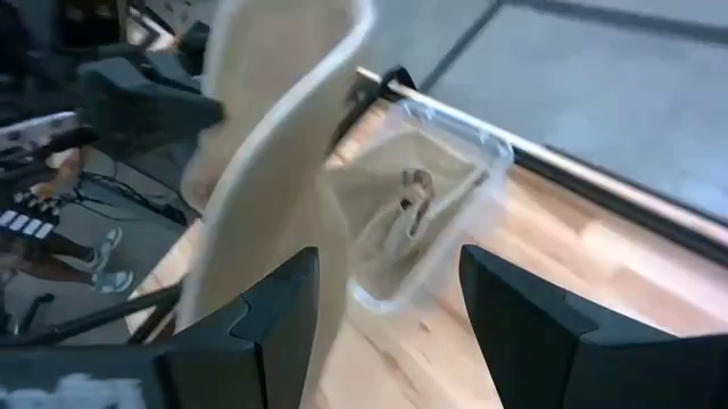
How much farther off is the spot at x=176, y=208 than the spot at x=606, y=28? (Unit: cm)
35.6 cm.
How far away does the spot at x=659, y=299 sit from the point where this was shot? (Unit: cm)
42.7 cm.
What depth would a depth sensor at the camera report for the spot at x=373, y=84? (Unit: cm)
75.5 cm.
